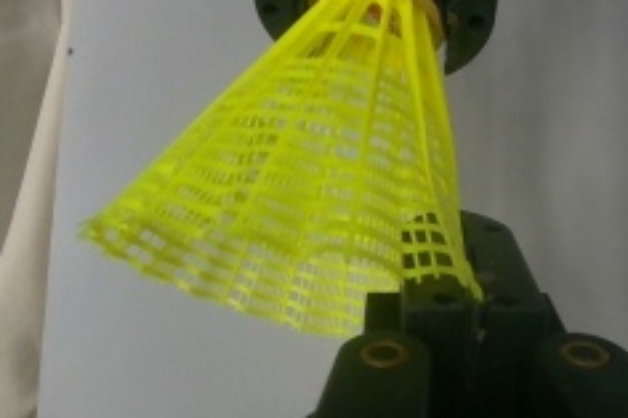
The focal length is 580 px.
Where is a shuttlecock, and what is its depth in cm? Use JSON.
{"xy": [288, 211], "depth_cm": 7.8}
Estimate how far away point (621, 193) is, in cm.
18.4
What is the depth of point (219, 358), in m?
0.191
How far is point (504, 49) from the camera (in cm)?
19.5
